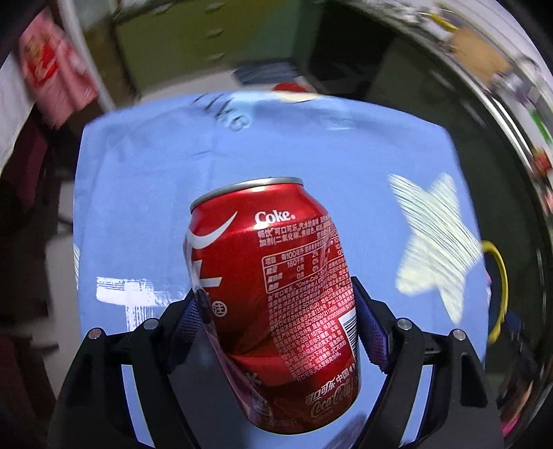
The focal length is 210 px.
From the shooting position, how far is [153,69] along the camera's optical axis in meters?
1.01

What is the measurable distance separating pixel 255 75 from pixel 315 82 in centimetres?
45.3

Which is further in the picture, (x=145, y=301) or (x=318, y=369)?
(x=145, y=301)

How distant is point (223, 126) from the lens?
0.801 ft

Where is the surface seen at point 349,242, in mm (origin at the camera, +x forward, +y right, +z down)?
(222, 82, 16)

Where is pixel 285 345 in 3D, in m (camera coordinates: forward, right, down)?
(0.071, 0.004, 0.044)

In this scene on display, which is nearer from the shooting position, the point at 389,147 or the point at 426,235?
the point at 426,235

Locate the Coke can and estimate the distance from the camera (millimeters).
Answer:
(272, 304), 73 millimeters

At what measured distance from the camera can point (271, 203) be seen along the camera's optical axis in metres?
0.08

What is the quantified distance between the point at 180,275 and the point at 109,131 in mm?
247

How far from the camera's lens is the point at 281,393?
6.5cm

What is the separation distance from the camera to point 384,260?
220 millimetres

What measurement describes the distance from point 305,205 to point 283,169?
165 mm

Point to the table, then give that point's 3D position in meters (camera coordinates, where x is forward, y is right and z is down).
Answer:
(145, 180), at (0.221, -0.158, -0.058)

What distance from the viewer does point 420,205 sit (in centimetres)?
24.8

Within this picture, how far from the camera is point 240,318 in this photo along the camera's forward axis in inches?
2.80

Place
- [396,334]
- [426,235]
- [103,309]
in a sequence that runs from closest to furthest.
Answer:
[396,334], [103,309], [426,235]

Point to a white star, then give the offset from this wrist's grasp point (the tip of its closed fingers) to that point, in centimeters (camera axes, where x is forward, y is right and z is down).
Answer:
(431,249), offset (10.0, 21.4, -0.5)

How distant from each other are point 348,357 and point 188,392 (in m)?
0.18

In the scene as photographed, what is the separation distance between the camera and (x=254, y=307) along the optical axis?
71 millimetres
